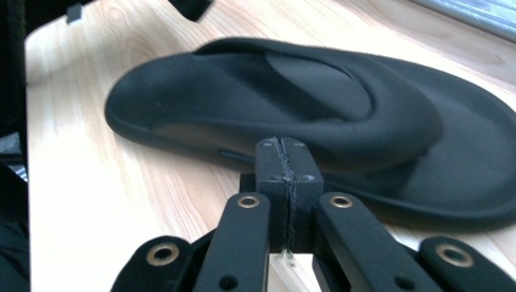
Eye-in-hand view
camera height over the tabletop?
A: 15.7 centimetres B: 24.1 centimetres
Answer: A
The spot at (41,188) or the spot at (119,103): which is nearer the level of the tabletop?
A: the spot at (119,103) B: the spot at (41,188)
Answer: B
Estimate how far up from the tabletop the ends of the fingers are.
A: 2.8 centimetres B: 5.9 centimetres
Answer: B
